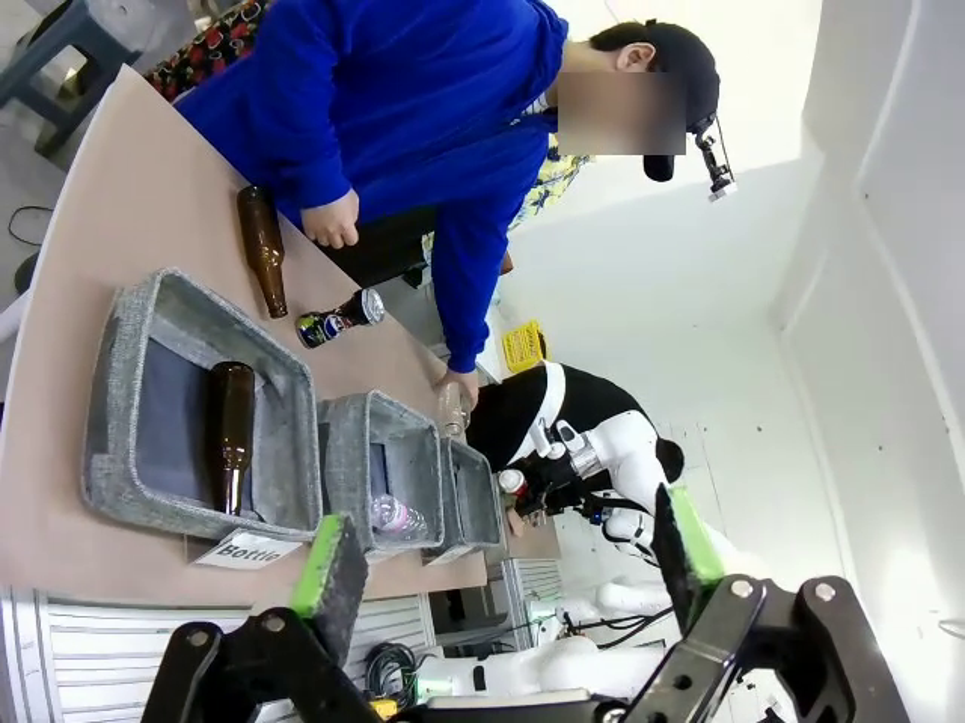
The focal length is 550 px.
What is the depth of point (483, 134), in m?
0.798
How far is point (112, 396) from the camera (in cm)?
39.0
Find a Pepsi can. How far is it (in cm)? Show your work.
Position in the image: (340, 320)
Edges: (299, 336), (381, 301)
Size in the image = √((381 - 299)² + (336 - 301)²) = 89 px
Real size ≈ 13.9 cm
Distance from the camera = focal length × real size / size in the image = 550 × 13.9 / 89 = 85.9 cm
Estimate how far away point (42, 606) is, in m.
0.374
